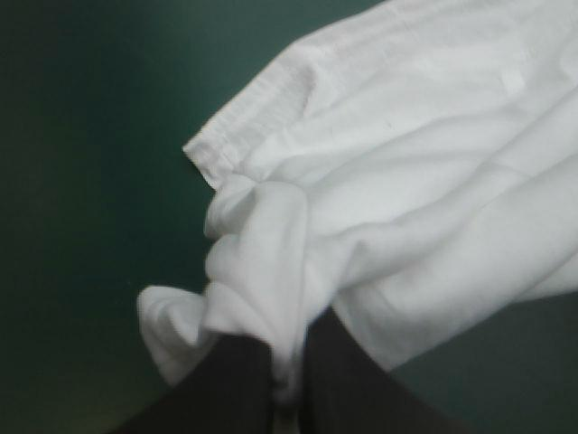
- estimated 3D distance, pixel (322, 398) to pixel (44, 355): 25.9 cm
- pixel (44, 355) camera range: 26.9 cm
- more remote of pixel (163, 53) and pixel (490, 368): pixel (163, 53)
